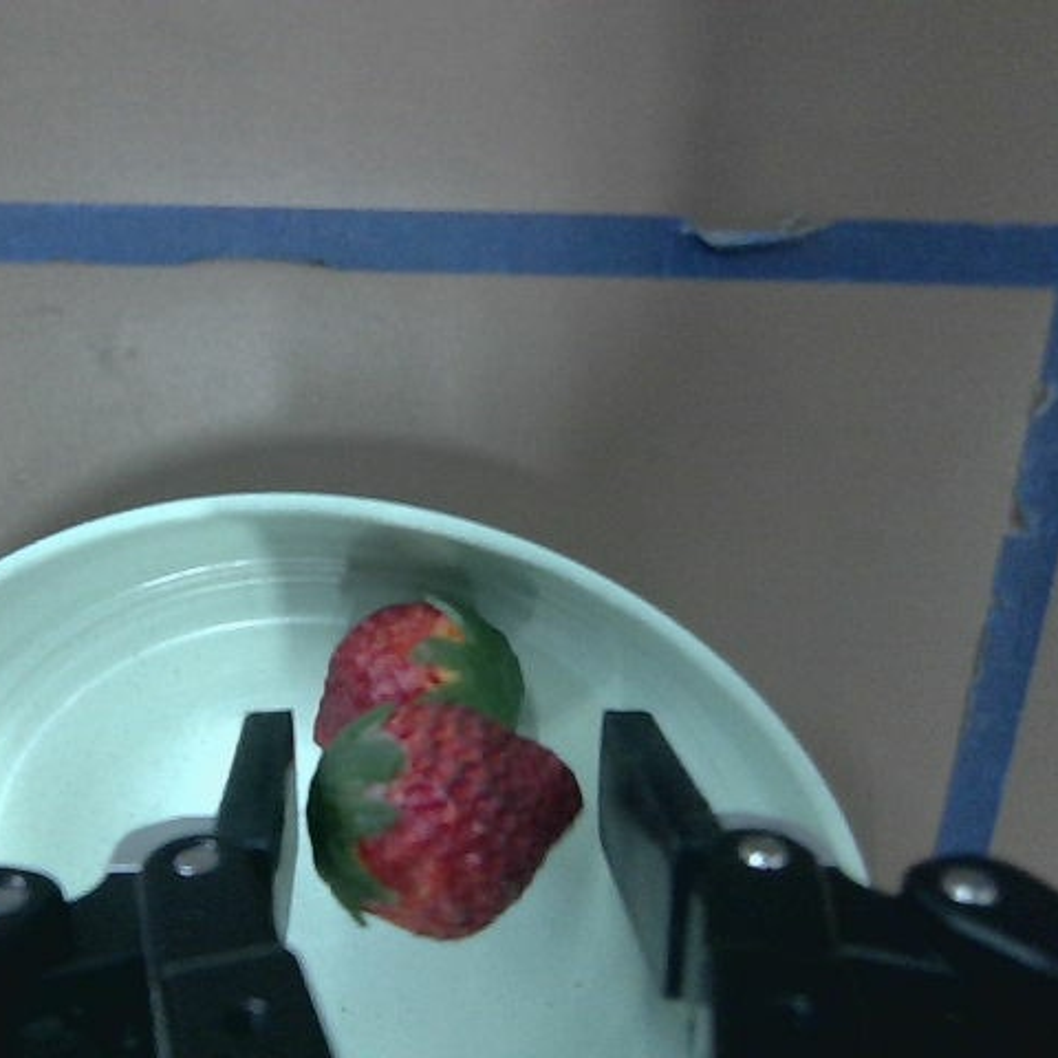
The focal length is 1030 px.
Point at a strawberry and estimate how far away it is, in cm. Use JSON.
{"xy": [435, 814], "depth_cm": 13.8}
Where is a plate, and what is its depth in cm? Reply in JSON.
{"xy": [62, 704], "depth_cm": 18.8}
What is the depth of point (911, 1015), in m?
0.095
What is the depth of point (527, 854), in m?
0.143
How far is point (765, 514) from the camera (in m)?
0.177
